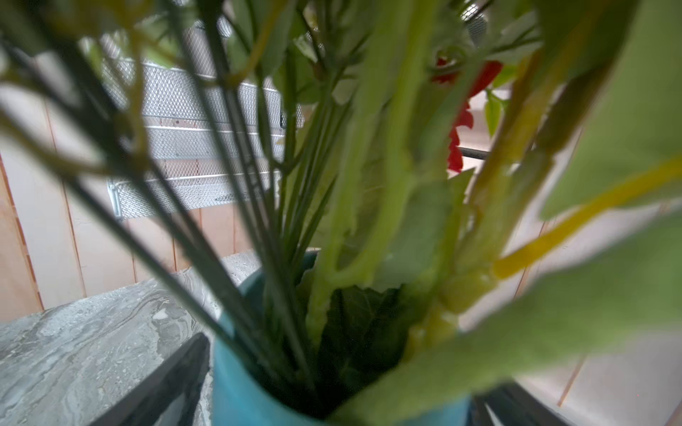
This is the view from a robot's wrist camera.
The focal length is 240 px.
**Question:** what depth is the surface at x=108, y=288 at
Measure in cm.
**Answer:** Around 42.9 centimetres.

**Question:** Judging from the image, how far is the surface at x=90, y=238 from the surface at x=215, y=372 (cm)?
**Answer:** Best guess: 48.7 centimetres.

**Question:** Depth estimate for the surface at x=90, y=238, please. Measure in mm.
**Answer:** Close to 395 millimetres.

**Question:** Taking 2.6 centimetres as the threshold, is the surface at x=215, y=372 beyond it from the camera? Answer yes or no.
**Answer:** Yes

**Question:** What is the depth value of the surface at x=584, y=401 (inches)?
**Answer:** Around 11.1 inches.

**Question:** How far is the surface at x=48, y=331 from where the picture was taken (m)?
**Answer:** Roughly 0.300 metres from the viewpoint.

